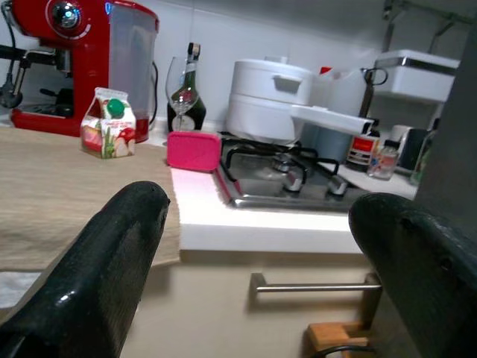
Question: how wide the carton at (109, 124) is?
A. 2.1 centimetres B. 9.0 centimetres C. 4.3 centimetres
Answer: B.

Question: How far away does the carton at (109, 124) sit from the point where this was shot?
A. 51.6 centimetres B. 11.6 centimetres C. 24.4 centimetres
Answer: A.

